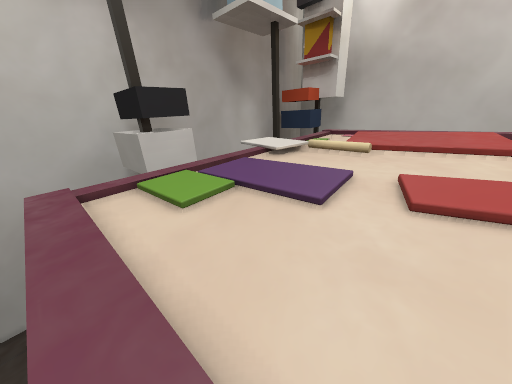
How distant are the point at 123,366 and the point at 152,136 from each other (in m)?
0.89

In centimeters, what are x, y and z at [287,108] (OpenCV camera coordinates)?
(36.7, -97.4, 234.8)

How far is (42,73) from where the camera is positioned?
36.43 inches

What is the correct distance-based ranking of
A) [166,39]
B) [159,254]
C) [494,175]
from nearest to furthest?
[159,254]
[494,175]
[166,39]

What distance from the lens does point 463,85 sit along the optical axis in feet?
5.21

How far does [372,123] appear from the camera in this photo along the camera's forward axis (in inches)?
81.81

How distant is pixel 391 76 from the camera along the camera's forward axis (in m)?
1.86

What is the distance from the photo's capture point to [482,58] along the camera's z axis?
1.49 metres

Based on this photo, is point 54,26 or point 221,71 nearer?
point 54,26

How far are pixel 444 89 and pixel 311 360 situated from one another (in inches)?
92.76

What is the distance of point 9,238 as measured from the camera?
95.8 centimetres

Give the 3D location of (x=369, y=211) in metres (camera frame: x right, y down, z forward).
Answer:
(0.186, 0.032, 0.330)

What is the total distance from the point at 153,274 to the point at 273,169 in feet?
1.25

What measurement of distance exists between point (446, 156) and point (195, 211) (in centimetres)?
76.4

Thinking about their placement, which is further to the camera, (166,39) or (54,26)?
(166,39)

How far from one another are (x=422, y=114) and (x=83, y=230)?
2419 millimetres

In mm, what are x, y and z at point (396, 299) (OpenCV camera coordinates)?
(125, 96, 179)

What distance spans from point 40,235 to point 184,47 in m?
1.52

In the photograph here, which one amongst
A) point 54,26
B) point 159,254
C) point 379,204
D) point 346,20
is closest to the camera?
point 159,254

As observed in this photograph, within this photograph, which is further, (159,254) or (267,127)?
(267,127)

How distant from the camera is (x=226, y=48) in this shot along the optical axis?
159.6 centimetres

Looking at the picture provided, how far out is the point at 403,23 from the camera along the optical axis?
67.07 inches

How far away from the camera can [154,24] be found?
1.21 m
